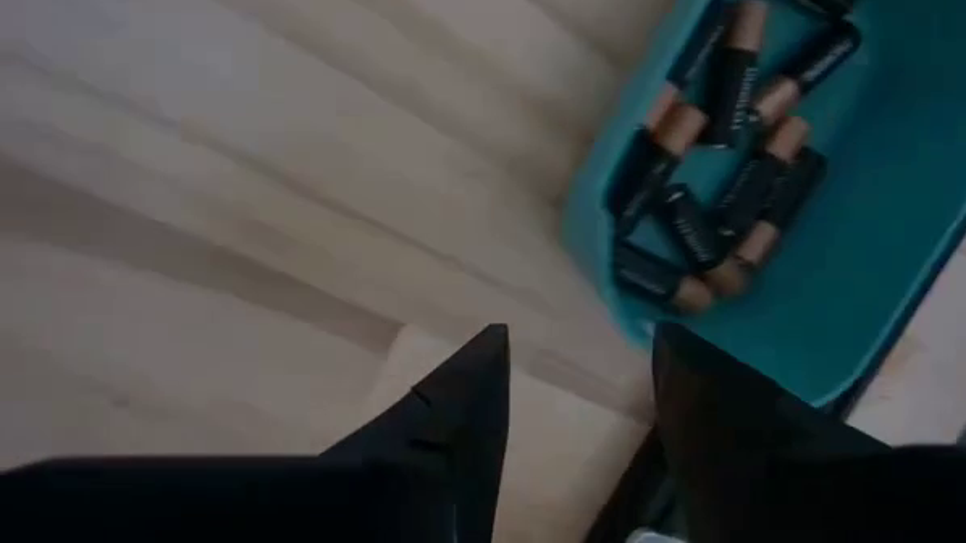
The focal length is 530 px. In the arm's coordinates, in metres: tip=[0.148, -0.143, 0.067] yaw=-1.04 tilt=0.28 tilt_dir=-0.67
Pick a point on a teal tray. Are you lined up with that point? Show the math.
Teal tray: pixel (905, 269)
Spot straight below the gripper: (491, 251)
Gap right in the image ≈ 0.122 m
Gap up in the image ≈ -0.001 m
Image right, in the arm's axes = (cos(yaw), sin(yaw)) = (cos(-1.04), sin(-1.04)) = (0.506, -0.862)
Image up, in the arm's axes = (-sin(yaw), cos(yaw)) = (0.862, 0.506)
Move = gap right × image right + gap up × image up = 0.122 × (0.506, -0.862) + (-0.001) × (0.862, 0.506) = (0.061, -0.106) m
New position = tip + move = (0.148, -0.143) + (0.061, -0.106) = (0.209, -0.249) m
Length of the move = √(0.061² + (-0.106)²) = 0.122 m
Lined up (within 0.02 m)? 0.122 ≥ 0.02, so no
